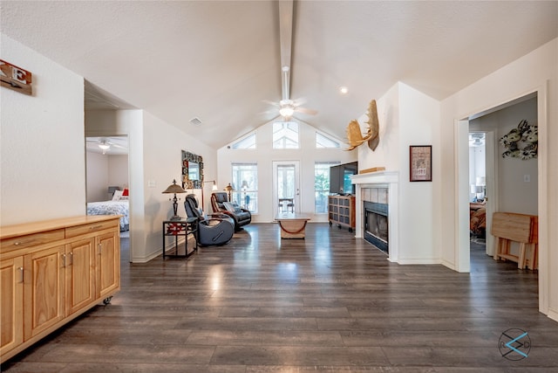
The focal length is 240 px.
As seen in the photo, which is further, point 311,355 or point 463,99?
point 463,99

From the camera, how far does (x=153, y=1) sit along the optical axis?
2119 mm

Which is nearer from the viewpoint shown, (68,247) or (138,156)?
(68,247)

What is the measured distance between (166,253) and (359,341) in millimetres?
3464

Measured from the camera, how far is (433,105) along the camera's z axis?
3477mm

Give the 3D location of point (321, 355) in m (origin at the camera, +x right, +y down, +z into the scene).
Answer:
(0.29, 1.15, 1.61)

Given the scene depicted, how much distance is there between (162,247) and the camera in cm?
421

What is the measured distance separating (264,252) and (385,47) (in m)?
3.45

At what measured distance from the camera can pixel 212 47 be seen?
3.02 metres

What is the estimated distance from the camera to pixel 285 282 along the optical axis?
283 centimetres

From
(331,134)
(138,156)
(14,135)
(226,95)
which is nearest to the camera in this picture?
(14,135)

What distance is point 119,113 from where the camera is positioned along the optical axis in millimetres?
3730

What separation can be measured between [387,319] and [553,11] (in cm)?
284

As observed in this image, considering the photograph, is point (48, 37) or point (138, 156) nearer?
point (48, 37)

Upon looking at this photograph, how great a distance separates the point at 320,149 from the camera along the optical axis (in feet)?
25.0

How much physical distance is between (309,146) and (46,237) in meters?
6.69

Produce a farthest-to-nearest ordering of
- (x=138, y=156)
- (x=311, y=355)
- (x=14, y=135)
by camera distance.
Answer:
1. (x=138, y=156)
2. (x=14, y=135)
3. (x=311, y=355)

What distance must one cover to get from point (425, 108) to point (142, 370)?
14.0 ft

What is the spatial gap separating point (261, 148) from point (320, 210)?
275 cm

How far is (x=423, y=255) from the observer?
3484 mm

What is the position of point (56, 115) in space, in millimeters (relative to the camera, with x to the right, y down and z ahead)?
(-2131, -676, 2270)

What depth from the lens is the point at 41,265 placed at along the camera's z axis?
167cm

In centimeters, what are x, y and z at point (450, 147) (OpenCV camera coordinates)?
(236, -54, 327)
